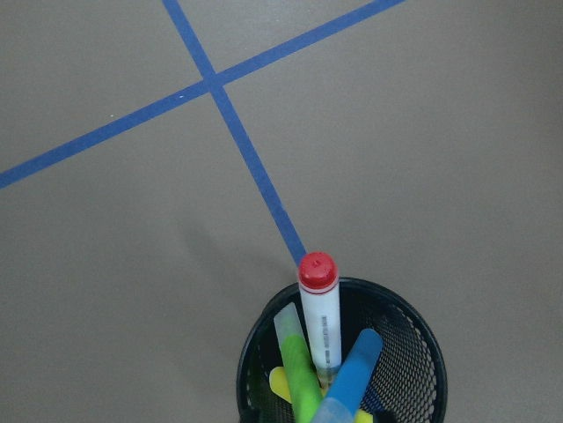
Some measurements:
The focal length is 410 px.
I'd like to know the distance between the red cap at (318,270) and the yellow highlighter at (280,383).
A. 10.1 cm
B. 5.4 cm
A.
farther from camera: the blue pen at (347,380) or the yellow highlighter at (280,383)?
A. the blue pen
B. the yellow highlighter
B.
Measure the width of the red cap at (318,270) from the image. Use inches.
0.6 in
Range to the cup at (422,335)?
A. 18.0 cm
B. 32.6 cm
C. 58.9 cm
A.
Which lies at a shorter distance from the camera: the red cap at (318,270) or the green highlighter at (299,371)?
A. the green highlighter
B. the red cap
B.
